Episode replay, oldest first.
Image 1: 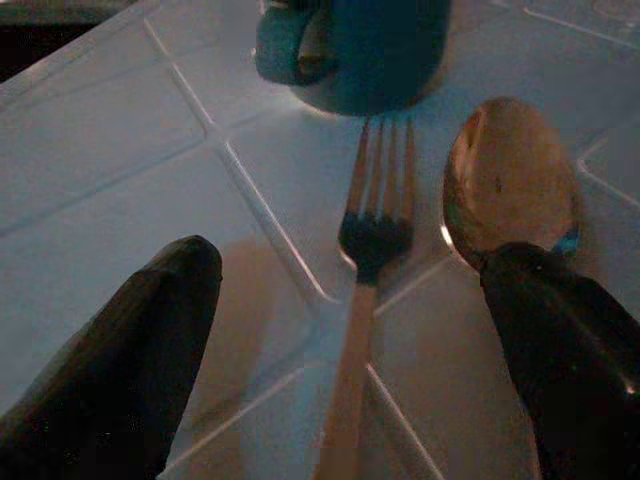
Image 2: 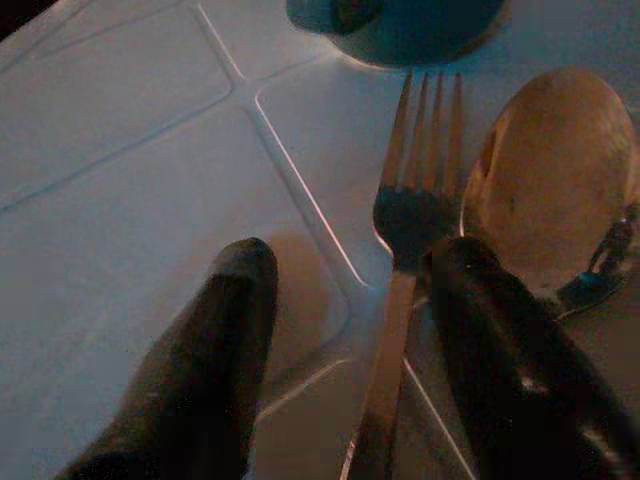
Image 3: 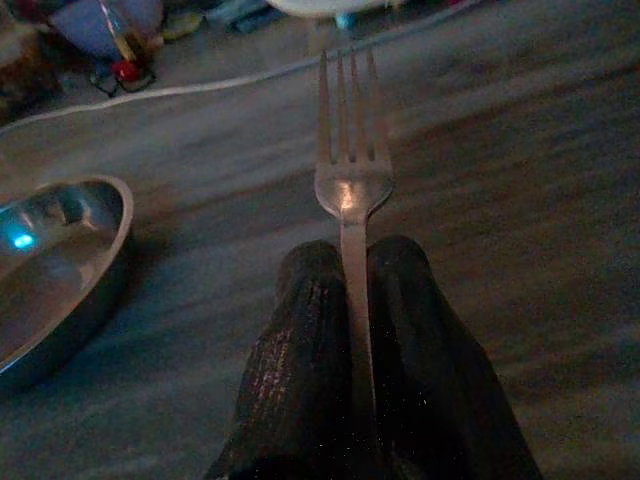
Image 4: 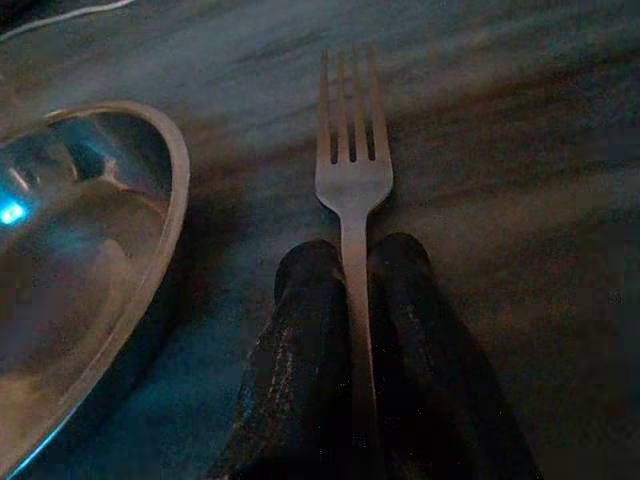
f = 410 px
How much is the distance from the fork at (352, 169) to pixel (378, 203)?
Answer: 18 mm.
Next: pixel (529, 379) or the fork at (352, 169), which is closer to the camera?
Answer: Pixel (529, 379).
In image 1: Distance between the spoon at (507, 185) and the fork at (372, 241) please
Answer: 40 mm.
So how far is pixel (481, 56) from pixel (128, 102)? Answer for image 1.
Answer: 166 mm.
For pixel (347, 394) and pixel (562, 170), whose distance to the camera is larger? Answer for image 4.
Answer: Pixel (562, 170).
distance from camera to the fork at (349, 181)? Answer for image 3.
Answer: 123 mm.
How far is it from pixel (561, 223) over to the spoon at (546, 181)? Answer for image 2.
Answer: 12 mm.
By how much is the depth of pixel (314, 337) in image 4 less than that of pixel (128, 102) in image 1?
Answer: 123 mm.
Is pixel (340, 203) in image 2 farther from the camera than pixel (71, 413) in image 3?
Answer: No.
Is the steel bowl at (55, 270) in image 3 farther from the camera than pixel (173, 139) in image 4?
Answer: Yes.
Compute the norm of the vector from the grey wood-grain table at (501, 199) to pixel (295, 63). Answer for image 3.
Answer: 220 mm.
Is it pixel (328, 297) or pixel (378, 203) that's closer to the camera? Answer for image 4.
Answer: Pixel (328, 297).
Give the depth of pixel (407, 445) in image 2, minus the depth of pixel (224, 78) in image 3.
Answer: -255 mm.
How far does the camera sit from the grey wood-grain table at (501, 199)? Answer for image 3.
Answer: 153 mm.
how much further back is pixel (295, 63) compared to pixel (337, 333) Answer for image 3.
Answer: 247 mm.
